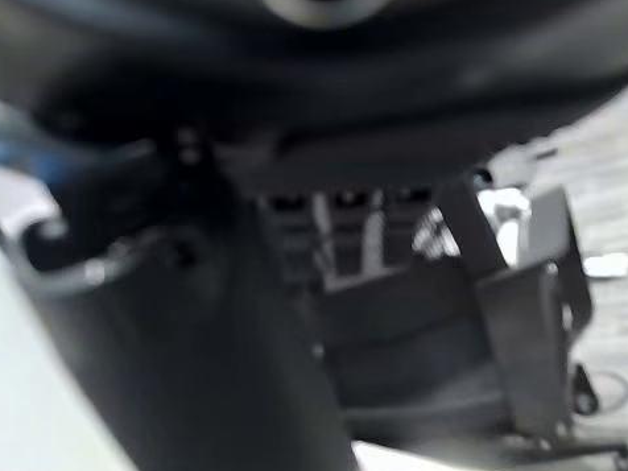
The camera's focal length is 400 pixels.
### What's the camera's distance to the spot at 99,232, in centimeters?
About 7.2 centimeters.

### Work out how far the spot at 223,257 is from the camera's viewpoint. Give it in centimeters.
About 7.5 centimeters.

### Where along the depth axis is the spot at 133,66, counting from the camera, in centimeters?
About 5.6 centimeters.

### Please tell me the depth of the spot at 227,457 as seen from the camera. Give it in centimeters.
About 8.3 centimeters.

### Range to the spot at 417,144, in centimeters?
About 7.0 centimeters.

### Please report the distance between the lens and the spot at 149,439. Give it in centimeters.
About 7.7 centimeters.

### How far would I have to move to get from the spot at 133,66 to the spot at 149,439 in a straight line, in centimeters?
About 6.5 centimeters.

